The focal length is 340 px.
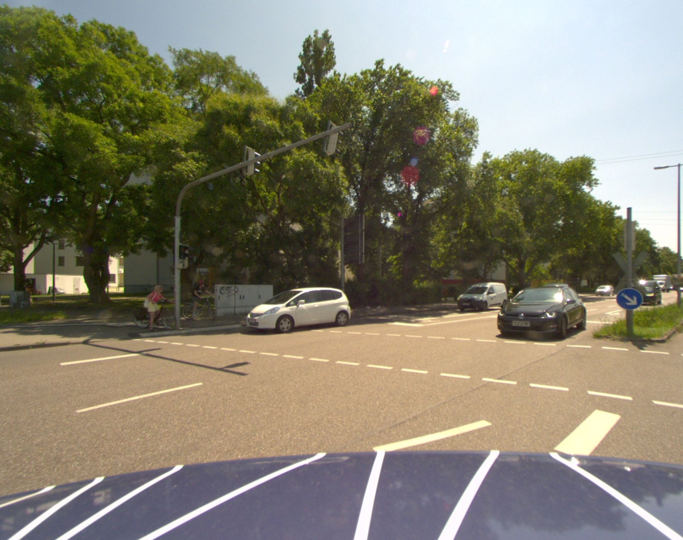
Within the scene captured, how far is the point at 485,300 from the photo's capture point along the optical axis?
65.0 feet

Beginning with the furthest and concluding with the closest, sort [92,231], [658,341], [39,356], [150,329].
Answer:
[92,231] → [150,329] → [39,356] → [658,341]

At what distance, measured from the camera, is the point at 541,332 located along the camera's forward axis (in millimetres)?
8841

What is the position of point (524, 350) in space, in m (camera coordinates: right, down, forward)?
(4.41, 1.93, 7.53)

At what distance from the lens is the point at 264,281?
19.0 meters

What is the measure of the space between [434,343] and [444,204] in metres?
19.6

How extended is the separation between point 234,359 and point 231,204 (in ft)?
29.0

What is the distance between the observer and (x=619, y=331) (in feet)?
26.3

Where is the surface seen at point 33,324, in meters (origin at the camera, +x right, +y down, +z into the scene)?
(-12.74, 2.32, 15.77)

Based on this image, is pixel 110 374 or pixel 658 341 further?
pixel 658 341

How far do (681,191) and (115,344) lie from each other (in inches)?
1128

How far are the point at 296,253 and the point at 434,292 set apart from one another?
12493 mm

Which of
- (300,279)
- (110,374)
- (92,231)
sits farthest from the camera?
(92,231)

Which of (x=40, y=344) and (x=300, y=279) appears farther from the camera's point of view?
(x=300, y=279)

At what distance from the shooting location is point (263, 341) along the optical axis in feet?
34.4

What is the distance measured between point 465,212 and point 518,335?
894 inches

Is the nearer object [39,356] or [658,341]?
[658,341]

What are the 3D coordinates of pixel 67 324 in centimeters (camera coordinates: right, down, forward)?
(-1099, 225, 1514)

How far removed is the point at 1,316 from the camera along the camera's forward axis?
714 inches

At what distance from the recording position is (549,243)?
48468 millimetres

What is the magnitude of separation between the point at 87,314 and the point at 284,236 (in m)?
10.8

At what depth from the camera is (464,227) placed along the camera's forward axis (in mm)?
33135

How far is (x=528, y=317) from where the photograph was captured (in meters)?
9.16
